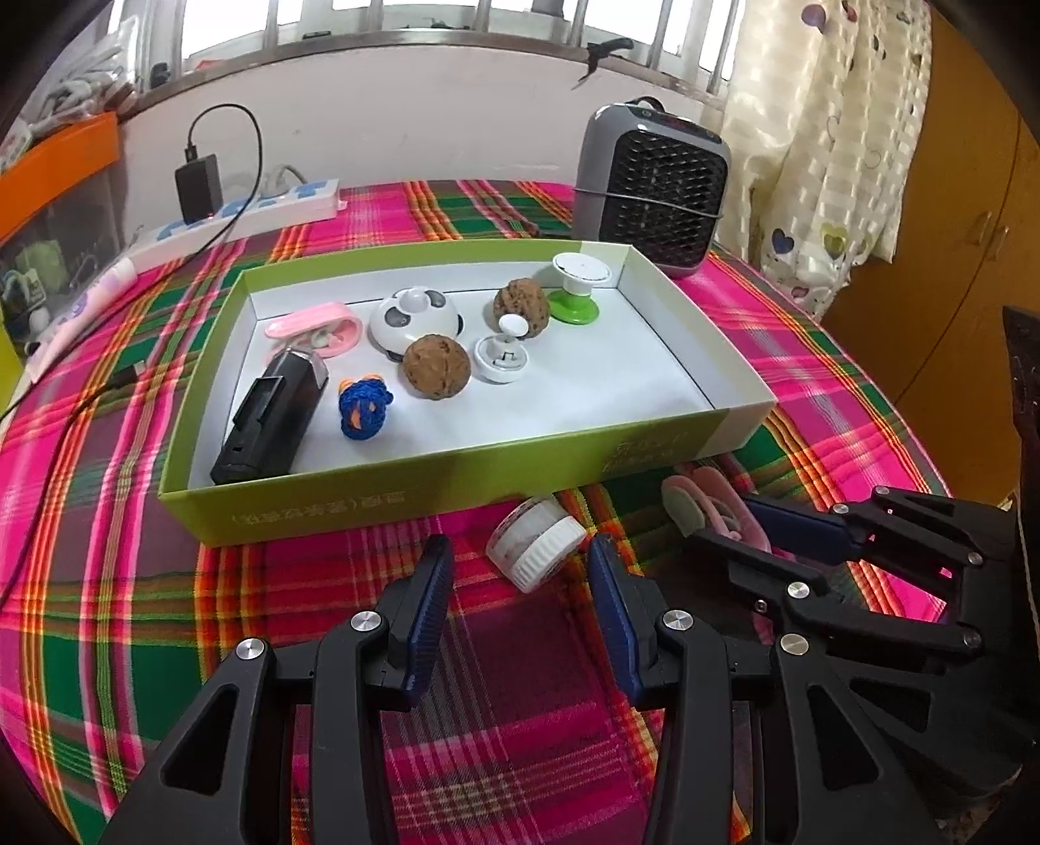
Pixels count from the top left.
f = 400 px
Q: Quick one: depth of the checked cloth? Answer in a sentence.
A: The camera is 9.0 centimeters from the checked cloth.
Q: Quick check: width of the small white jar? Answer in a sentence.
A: I'd say 2.6 centimeters.
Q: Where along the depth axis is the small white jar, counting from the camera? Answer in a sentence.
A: The camera is 10.7 centimeters from the small white jar.
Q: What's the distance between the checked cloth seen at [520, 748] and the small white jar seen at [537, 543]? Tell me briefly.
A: Looks like 6.2 centimeters.
